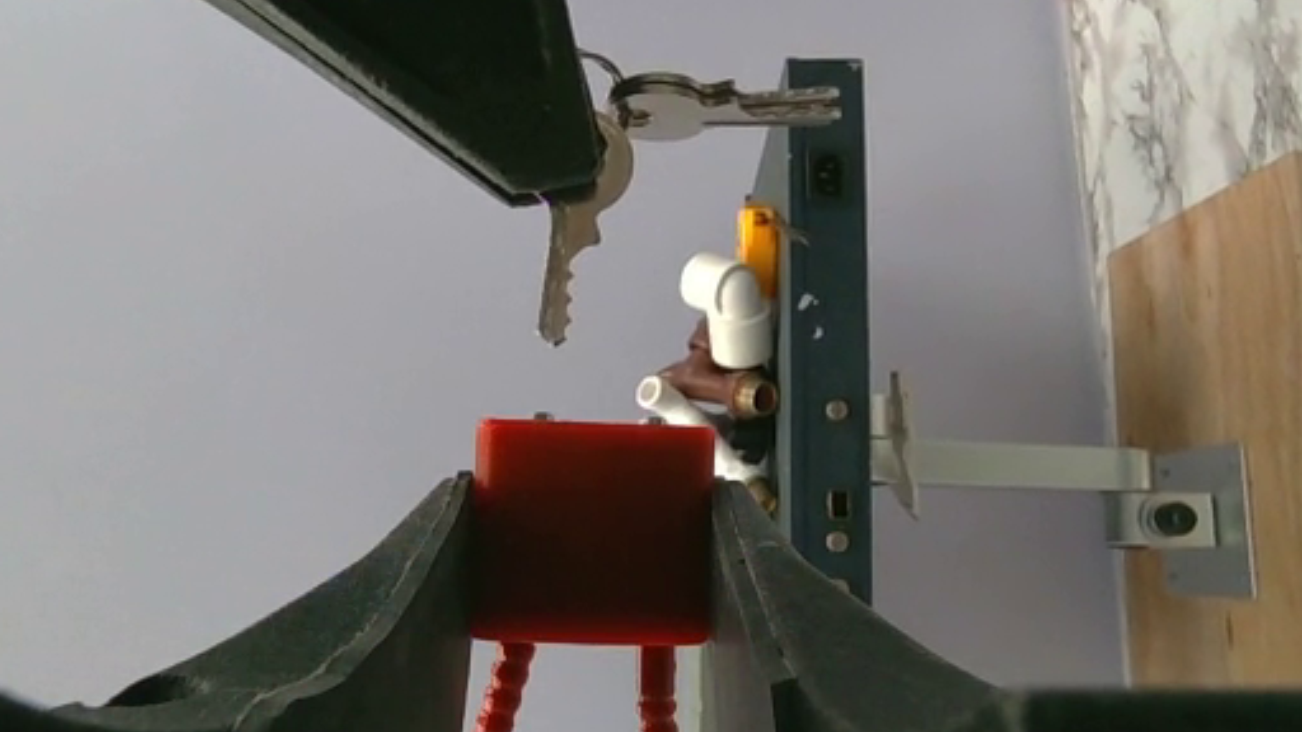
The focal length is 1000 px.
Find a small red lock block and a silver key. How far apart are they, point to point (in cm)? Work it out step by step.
Small red lock block: at (591, 535), depth ≈ 13.5 cm
Silver key: at (573, 222), depth ≈ 13.8 cm
Gap in the image plane ≈ 4.3 cm
Depth gap = 13.8 − 13.5 = 0.3 cm
Total distance = √(gap in the image plane² + depth gap²) = √(4.3² + 0.3²) = 4.3 cm
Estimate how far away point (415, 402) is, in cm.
79.9
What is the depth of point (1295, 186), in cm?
59.6
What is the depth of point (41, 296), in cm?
79.3
